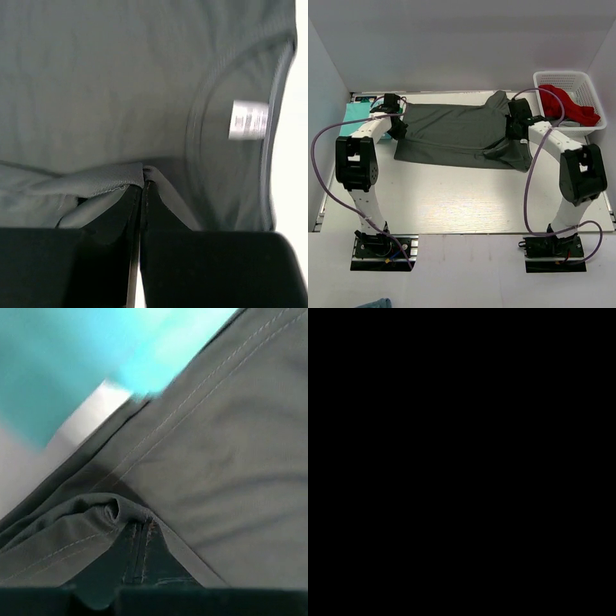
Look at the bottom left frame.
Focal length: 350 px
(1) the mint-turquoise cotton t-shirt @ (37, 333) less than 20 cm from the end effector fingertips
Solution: Yes.
